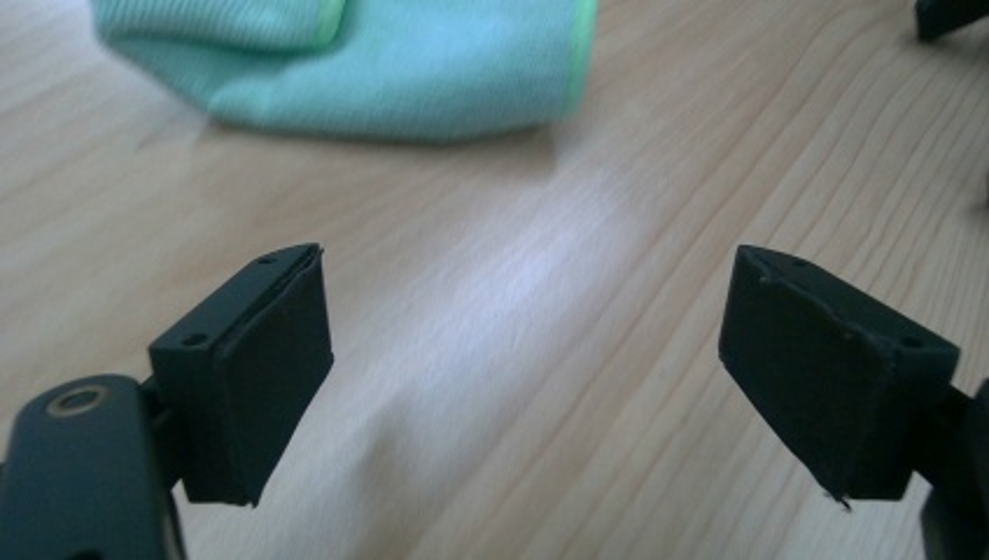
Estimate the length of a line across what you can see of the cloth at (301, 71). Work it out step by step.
Physical size: about 14.6 cm
Edge pixels: (145, 71), (586, 71)
Size in the image = 586 - 145 = 441 px
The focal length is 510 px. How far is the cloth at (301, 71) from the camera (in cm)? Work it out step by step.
Distance from the camera = focal length * physical size / size in the image = 510 * 14.6 / 441 = 16.9 cm
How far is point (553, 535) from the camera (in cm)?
13.0
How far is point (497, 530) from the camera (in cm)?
13.0
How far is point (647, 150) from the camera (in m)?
0.19
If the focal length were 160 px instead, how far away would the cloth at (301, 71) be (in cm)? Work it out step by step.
Distance from the camera = focal length * physical size / size in the image = 160 * 14.6 / 441 = 5.3 cm
